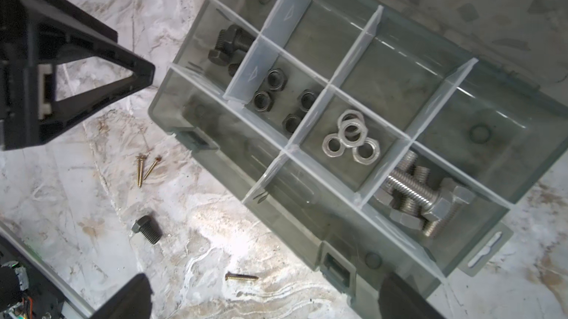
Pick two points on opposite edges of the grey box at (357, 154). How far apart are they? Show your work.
True size ~ 30.1 cm
Edge pixels: (177, 54), (493, 230)
Apparent size = sqrt((493 - 177)**2 + (230 - 54)**2) = 362 px
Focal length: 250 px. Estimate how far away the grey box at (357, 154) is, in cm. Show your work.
Depth = focal length * true size / apparent size = 250 * 30.1 / 362 = 20.8 cm
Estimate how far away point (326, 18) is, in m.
0.250
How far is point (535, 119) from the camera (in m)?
0.190
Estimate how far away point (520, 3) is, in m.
0.202
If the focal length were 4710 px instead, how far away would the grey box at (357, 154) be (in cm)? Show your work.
Depth = focal length * true size / apparent size = 4710 * 30.1 / 362 = 391.6 cm
